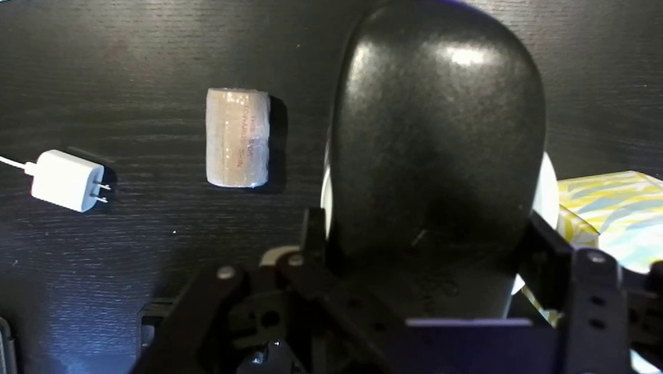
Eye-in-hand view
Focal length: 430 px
<question>Would you say point (110,216) or the wrapped roll near (237,139) is farther from the camera?</question>
<answer>Looks like point (110,216).</answer>
<question>Find the distance between the white charger near (66,180) and the camera.</question>
<answer>Approximately 37.2 cm.</answer>
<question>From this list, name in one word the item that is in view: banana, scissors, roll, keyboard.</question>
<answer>Roll</answer>
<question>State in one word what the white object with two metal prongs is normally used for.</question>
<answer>Charging</answer>
<question>Measure the straight-line distance from the white charger near (66,180) to point (110,216).</question>
<answer>Close to 5.3 cm.</answer>
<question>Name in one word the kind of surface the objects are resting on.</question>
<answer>Table</answer>
<question>Nearer to camera: point (379,161), or point (16,68)?</question>
<answer>Point (379,161), by the look of it.</answer>
